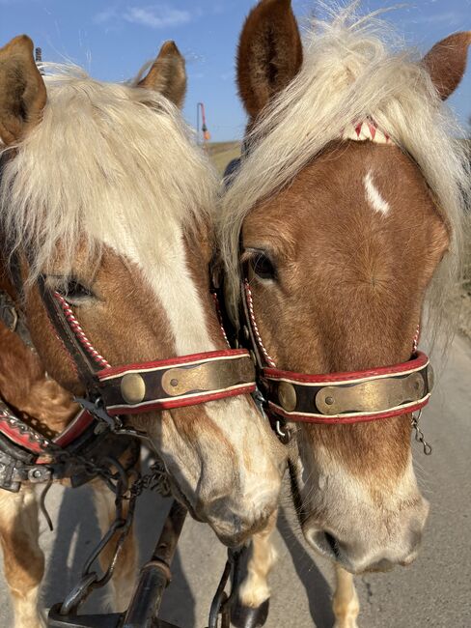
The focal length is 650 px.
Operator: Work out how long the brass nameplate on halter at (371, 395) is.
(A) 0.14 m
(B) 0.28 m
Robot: (A) 0.14 m
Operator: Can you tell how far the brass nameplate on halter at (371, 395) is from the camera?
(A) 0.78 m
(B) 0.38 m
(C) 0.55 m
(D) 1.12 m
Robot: (A) 0.78 m
